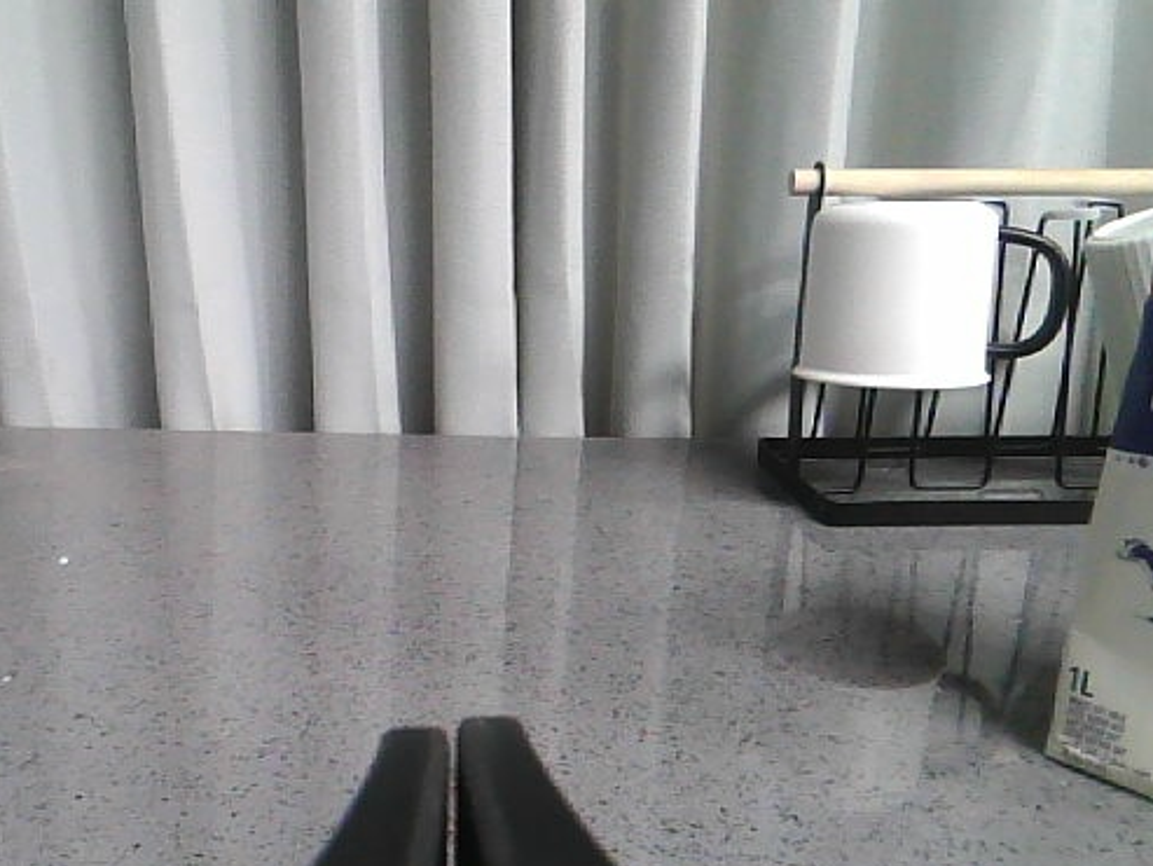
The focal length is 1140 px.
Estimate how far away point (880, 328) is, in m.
0.563
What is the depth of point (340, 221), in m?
0.737
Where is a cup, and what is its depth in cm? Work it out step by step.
Position in the image: (896, 305)
Edge pixels: (805, 296), (1067, 296)
Apparent size = 1067 - 805 = 262 px
Actual size ~ 12.6 cm
Distance from the camera = focal length * actual size / apparent size = 1140 * 12.6 / 262 = 54.8 cm
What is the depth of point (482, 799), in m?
0.096
